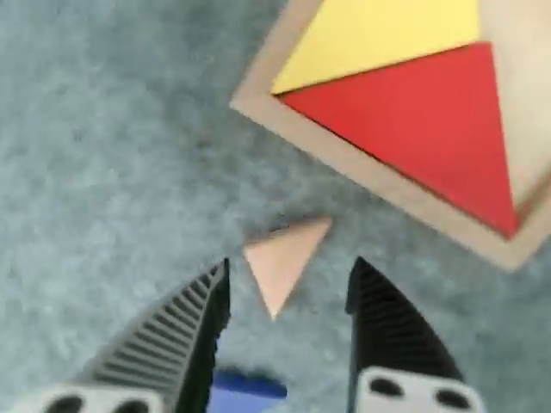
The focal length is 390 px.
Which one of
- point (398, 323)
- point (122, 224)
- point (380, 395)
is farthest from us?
point (122, 224)

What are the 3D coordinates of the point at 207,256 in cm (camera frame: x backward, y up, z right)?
(-15.1, -2.1, -2.3)

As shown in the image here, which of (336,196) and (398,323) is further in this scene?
(336,196)

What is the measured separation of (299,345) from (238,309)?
0.097ft

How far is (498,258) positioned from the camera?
0.138 metres

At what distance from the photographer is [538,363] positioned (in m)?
0.161

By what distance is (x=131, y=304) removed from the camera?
0.159 meters

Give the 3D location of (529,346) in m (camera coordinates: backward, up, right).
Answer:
(-0.158, -0.059, 0.106)

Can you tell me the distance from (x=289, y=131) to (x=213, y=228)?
0.155 feet

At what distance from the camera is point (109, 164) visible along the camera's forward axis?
14.4 cm

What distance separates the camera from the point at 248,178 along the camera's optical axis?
0.142 m

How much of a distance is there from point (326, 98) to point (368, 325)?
71mm

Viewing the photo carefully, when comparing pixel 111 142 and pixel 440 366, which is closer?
pixel 440 366

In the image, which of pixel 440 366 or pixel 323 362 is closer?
pixel 440 366

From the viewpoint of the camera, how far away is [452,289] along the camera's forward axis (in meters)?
0.150

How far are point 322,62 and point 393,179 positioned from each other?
0.148 feet

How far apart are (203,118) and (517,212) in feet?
0.375

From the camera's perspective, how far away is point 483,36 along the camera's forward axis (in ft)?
0.399

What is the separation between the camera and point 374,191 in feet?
0.440

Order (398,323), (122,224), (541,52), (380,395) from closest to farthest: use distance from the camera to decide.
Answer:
(380,395) < (398,323) < (541,52) < (122,224)

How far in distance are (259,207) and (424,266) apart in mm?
66

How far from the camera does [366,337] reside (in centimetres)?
8.7

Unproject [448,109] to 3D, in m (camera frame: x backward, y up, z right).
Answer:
(-0.124, 0.029, 0.057)
